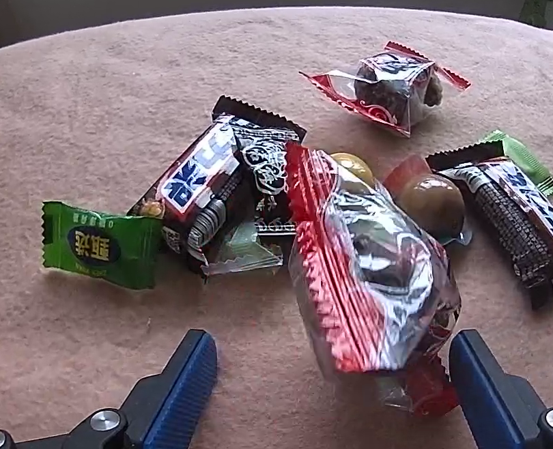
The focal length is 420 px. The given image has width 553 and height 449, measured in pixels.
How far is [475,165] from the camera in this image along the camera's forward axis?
0.16 metres

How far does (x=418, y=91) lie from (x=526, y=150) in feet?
0.22

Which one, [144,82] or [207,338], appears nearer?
[207,338]

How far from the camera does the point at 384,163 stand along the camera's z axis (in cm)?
18.0

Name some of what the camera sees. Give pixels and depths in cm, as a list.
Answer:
- green candy [100, 245]: 13.3 cm

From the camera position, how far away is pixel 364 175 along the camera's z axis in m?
0.15

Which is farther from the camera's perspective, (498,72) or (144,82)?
(498,72)

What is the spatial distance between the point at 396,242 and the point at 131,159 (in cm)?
12.7

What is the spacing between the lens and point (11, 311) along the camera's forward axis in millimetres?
127

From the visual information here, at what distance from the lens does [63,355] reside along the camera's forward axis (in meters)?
0.12

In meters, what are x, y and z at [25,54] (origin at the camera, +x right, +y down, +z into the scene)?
(-0.177, -0.115, 0.235)

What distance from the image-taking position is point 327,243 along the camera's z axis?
0.304 feet

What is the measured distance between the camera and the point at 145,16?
2.093 ft

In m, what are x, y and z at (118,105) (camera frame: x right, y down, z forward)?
(-0.082, -0.060, 0.199)

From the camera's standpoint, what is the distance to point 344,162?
0.15 meters

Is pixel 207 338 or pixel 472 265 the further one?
pixel 472 265

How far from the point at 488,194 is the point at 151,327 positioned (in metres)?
0.13

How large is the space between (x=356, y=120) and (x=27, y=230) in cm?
15.7
